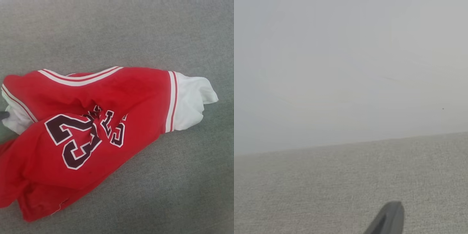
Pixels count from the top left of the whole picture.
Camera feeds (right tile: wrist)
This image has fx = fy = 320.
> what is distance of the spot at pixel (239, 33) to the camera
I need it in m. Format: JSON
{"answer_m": 0.546}
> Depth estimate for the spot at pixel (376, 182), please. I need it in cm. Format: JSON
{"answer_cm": 34.4}
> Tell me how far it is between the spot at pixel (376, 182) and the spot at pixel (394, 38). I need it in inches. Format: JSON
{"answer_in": 10.2}
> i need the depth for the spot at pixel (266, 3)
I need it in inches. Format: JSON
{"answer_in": 20.4}
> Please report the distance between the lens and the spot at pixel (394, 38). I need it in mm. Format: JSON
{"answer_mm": 516}
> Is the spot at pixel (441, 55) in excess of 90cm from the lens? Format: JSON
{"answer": false}
